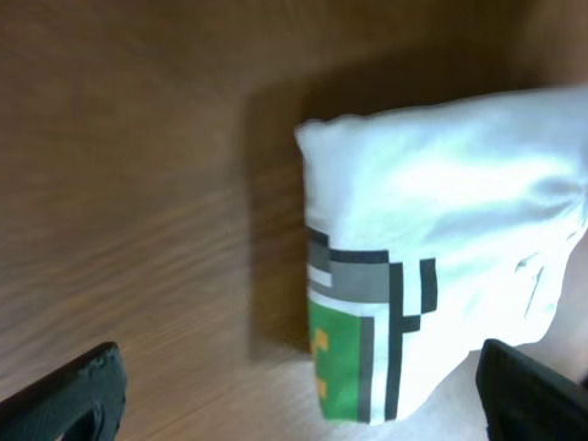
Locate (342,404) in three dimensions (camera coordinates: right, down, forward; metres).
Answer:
(0.025, 0.096, 0.205)

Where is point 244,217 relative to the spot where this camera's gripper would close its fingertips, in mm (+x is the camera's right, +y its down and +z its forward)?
(-25, -35, 98)

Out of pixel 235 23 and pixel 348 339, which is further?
pixel 348 339

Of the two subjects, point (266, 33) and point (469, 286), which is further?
point (469, 286)

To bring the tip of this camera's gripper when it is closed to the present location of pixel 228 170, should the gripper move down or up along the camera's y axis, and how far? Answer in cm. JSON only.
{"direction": "up", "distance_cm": 5.7}

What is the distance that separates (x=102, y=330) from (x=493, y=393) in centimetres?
15.6

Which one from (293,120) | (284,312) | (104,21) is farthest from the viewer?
(284,312)

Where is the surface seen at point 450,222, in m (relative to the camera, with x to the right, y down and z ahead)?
(0.083, 0.001, 0.208)

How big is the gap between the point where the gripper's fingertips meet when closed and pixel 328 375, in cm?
12.0

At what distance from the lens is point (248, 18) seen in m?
0.17

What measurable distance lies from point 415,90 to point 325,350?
151mm

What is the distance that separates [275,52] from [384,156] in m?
0.07

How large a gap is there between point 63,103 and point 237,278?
0.346 feet

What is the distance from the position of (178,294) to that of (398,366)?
116 millimetres

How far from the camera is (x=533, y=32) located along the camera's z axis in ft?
0.84

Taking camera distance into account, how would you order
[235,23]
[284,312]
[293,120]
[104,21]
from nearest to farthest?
[104,21]
[235,23]
[293,120]
[284,312]

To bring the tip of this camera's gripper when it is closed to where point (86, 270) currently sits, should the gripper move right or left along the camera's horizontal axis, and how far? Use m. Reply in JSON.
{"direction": "left", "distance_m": 0.088}

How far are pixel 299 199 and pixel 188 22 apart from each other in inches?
3.68

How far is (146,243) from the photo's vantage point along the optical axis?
175 millimetres

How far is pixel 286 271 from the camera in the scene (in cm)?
21.2

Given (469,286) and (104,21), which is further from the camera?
(469,286)

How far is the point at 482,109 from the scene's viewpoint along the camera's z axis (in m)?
0.20

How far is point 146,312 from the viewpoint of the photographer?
0.18 m

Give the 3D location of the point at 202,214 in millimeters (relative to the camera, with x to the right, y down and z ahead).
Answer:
(-42, -2, 184)

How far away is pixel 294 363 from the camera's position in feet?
0.75

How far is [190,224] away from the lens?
7.18 inches

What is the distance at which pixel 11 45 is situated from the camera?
13.9 cm
